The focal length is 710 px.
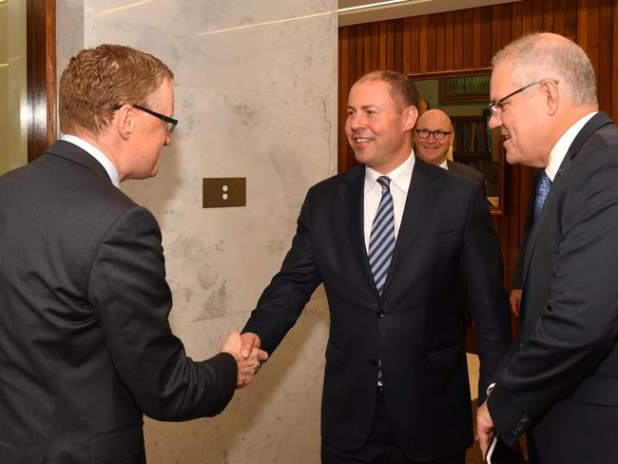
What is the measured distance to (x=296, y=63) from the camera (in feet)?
12.2

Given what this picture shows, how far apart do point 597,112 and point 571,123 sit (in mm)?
88

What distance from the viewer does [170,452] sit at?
3.27m

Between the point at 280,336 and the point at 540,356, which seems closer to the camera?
the point at 540,356

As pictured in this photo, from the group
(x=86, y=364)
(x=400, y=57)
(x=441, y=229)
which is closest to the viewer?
(x=86, y=364)

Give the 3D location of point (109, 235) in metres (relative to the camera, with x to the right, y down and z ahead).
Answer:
(-0.47, 0.01, 1.67)

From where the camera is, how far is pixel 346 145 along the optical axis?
8.30 meters

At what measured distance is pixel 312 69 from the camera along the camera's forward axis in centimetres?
379

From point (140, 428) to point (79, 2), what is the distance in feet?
5.86

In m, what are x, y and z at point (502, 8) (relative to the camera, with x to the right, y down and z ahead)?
(1.89, -2.19, 6.92)

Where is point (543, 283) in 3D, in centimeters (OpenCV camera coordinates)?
(67, 15, 203)

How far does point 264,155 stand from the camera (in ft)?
11.8

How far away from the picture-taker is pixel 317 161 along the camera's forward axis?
12.7 feet

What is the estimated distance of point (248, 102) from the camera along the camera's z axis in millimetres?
3498

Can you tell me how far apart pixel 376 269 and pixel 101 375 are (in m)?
1.18

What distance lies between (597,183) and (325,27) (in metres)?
2.31

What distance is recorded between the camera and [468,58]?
282 inches

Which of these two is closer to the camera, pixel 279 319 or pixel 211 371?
pixel 211 371

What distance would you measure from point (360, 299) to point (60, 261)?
123 cm

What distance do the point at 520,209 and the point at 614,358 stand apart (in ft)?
17.0

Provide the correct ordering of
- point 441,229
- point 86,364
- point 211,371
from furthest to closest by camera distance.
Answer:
point 441,229 → point 211,371 → point 86,364

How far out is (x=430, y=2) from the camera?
6973 millimetres

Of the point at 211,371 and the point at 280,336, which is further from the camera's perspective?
the point at 280,336
